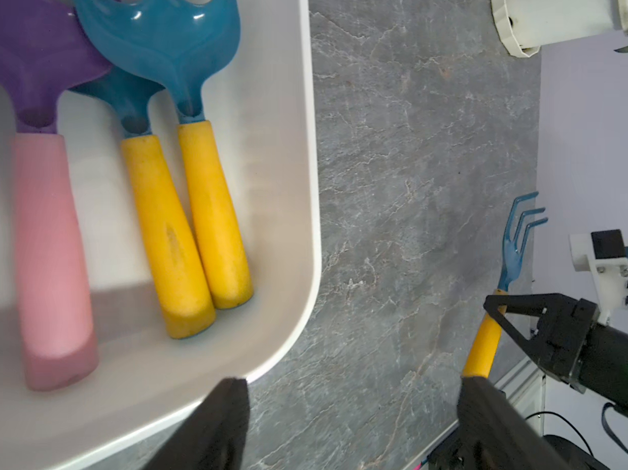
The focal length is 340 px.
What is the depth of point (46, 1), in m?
0.14
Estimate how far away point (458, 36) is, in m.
0.40
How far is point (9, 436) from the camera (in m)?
0.13
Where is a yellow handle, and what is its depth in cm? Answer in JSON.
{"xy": [186, 310], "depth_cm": 17.9}
